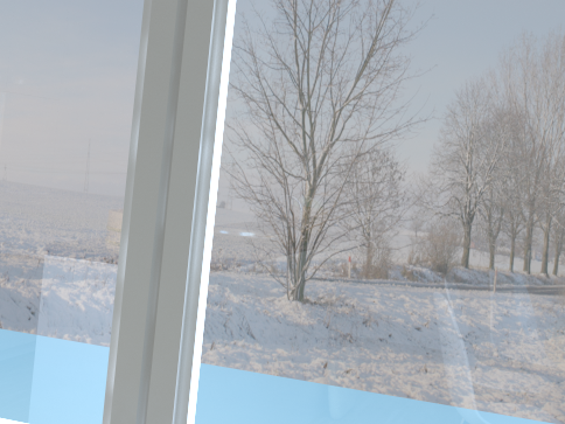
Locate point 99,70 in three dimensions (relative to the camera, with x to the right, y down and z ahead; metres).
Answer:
(-0.44, -0.34, 2.44)

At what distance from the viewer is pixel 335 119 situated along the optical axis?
228cm

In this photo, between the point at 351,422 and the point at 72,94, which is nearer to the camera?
the point at 351,422

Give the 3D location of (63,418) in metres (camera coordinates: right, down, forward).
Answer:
(-0.52, 0.49, 2.48)

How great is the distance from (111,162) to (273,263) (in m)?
0.46

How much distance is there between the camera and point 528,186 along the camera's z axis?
2.17 meters

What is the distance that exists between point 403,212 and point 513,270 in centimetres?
26

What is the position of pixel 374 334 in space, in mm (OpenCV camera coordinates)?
(197, 264, 2267)

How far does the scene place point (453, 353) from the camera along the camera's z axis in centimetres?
222

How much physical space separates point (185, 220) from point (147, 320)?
25cm

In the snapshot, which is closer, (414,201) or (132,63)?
(414,201)

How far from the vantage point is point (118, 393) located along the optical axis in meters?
2.41

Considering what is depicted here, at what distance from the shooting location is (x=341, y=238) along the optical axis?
7.49ft

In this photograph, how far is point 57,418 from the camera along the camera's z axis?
2.49 m

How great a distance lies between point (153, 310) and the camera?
7.93 feet

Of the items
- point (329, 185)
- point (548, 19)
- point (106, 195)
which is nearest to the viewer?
point (548, 19)

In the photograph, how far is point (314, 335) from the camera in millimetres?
2305

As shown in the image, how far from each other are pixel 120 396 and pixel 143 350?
121 millimetres

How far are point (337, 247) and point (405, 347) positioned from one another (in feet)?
0.85

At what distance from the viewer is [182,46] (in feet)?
7.86

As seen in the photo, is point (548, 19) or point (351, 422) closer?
point (548, 19)

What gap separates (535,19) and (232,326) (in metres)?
0.94

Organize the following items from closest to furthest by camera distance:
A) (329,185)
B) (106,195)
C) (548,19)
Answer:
(548,19) < (329,185) < (106,195)
